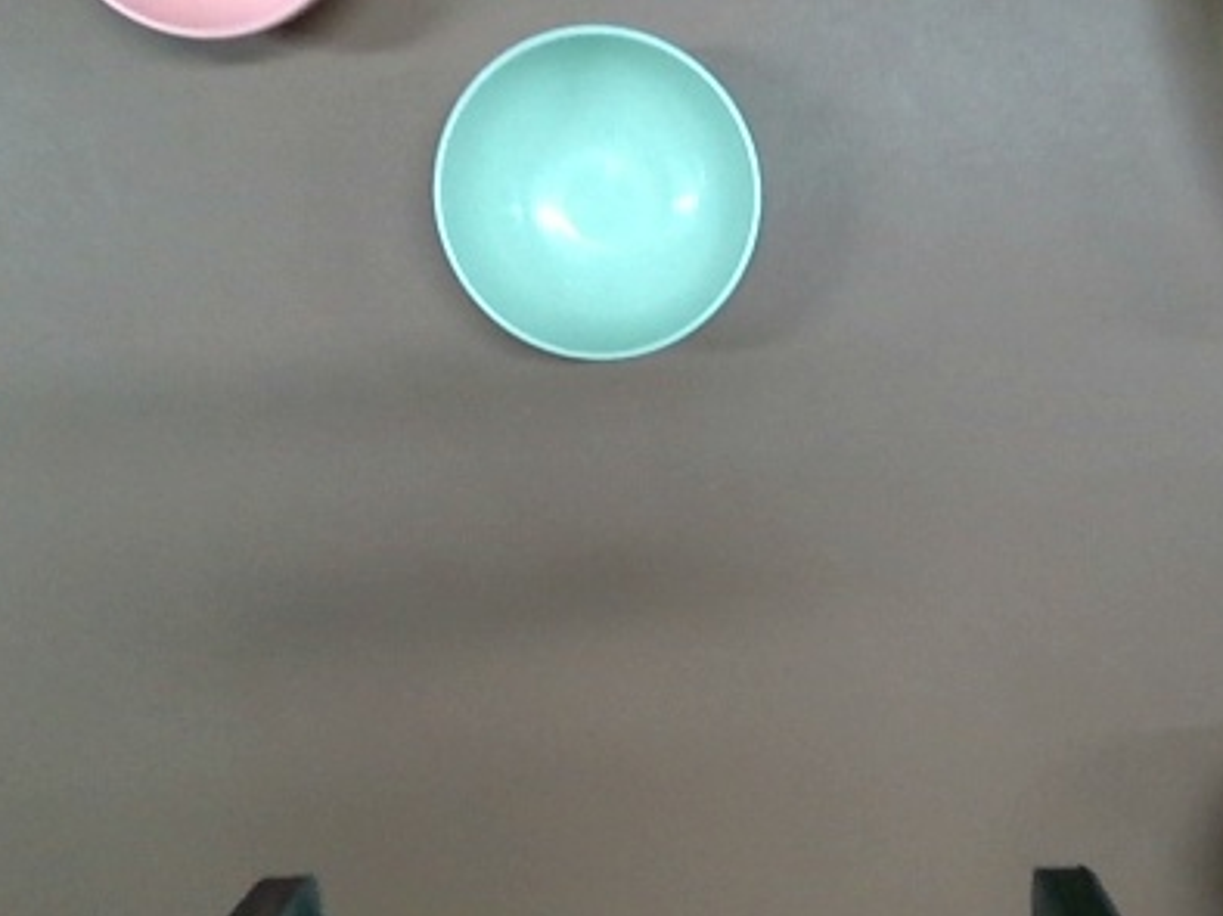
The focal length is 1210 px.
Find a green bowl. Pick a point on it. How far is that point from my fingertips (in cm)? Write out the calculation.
Where the fingertips would meet: pixel (683, 886), depth ≈ 16.4 cm
Green bowl: pixel (600, 178), depth ≈ 53.1 cm
Forward = object depth - fingertip depth = 53.1 - 16.4 = 36.7 cm
Right of the fingertips ≈ -6.1 cm
Down from the fingertips ≈ -17.9 cm
Straight-line distance = √(forward² + right² + down²) = √(36.7² + (-6.1)² + (-17.9)²) = 41.3 cm
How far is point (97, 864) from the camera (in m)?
0.608
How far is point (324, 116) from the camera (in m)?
0.533
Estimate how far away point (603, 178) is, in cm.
53.1
